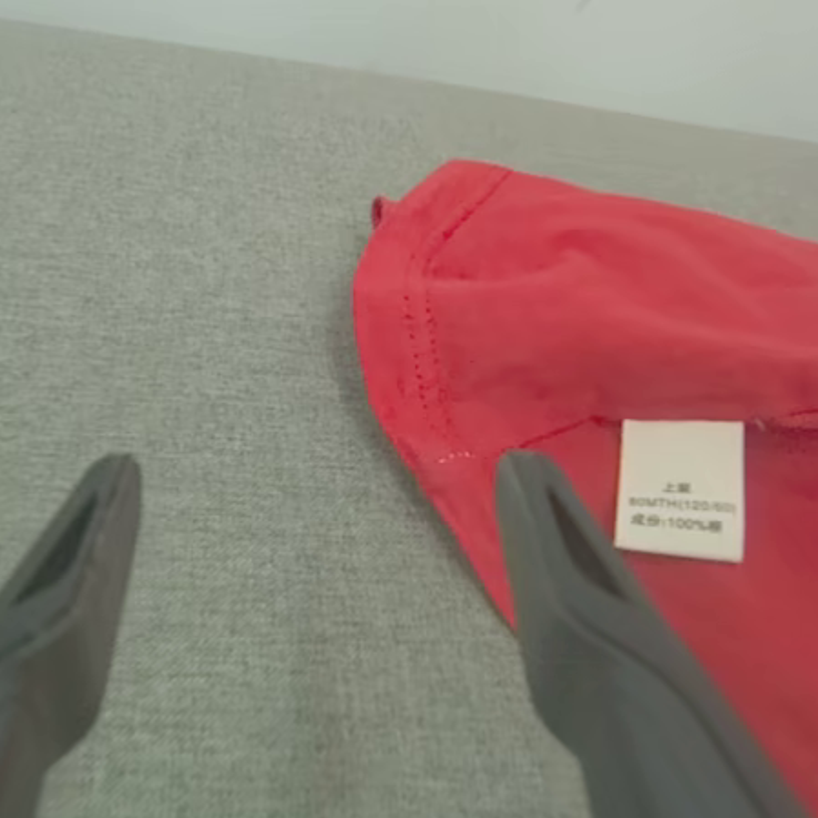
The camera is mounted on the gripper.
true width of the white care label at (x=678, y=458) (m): 0.026
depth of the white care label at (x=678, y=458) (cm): 18.7
